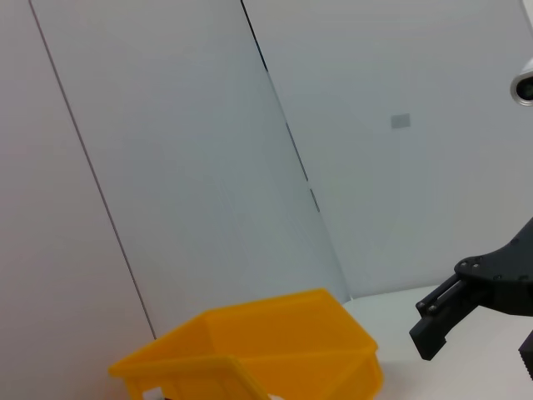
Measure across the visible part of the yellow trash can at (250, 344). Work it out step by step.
Real size ≈ 24.0 cm
Edges: (148, 344), (376, 344)
Apparent size = 376 − 148 = 228 px
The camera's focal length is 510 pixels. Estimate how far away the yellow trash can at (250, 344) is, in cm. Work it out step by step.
Distance from the camera = focal length × real size / apparent size = 510 × 24.0 / 228 = 53.7 cm
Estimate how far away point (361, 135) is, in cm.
83.6
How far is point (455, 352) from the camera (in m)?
0.546
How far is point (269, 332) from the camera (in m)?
0.540
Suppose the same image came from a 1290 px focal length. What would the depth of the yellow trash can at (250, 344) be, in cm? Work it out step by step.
Distance from the camera = focal length × real size / apparent size = 1290 × 24.0 / 228 = 135.8 cm
